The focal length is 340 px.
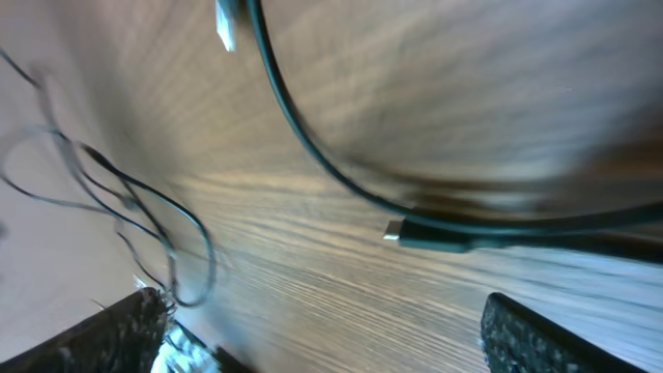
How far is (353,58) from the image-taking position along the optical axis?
4.36 inches

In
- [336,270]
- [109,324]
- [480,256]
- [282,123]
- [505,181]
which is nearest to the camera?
[109,324]

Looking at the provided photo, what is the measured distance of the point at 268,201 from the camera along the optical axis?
20.0 cm

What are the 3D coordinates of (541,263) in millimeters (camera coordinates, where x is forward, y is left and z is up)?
(105, -67, -25)

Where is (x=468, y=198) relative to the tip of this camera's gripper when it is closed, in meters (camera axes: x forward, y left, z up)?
(0.015, -0.046, 0.030)

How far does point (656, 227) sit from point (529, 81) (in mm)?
46

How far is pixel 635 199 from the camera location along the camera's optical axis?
3.15 inches

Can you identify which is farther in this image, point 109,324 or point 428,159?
point 428,159

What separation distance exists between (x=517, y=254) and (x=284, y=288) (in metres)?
0.185

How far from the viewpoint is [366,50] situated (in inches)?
4.18

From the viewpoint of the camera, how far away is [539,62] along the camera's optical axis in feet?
0.257

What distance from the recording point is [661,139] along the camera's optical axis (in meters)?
0.071

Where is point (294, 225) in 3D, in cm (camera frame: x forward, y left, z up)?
(19.5, 2.0, -2.3)

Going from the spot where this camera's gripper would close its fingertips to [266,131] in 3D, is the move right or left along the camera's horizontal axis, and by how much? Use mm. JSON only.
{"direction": "left", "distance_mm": 30}

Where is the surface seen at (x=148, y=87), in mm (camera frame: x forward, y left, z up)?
(228, 123, 67)

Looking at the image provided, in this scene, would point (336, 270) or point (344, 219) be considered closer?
point (344, 219)

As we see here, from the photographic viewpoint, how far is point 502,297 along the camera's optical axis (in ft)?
0.287

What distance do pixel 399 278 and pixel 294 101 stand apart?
0.093 metres

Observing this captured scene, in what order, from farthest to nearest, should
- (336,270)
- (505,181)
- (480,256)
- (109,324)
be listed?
(336,270) > (480,256) > (505,181) > (109,324)

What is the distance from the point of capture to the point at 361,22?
10.2 cm

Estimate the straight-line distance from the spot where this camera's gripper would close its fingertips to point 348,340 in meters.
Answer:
0.154

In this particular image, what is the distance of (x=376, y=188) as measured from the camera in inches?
5.33

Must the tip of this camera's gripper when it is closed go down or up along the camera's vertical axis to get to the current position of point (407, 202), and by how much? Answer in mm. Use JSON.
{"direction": "up", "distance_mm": 28}

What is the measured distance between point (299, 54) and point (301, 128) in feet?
0.105

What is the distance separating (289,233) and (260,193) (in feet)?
0.099

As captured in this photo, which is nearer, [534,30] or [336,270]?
[534,30]

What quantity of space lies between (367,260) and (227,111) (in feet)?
0.349
